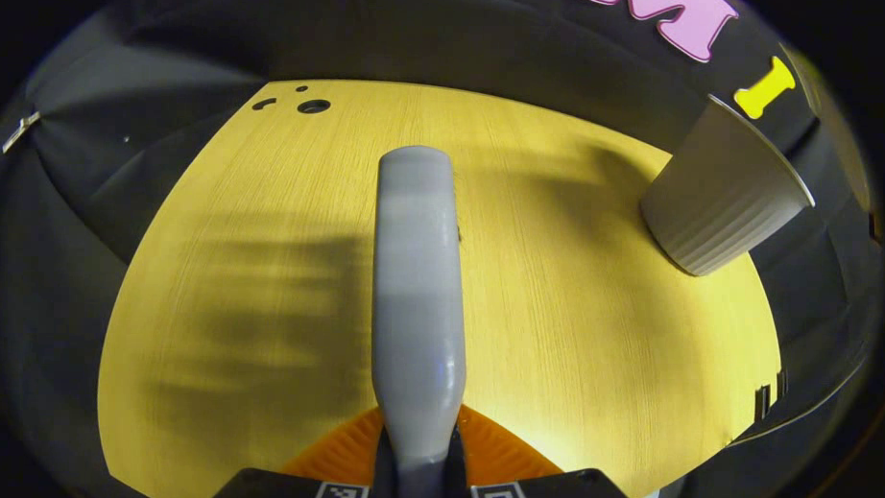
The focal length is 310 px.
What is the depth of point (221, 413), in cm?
14.9
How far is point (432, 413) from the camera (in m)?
0.092
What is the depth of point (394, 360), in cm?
9.6
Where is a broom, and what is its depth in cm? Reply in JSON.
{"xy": [418, 292], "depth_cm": 10.3}
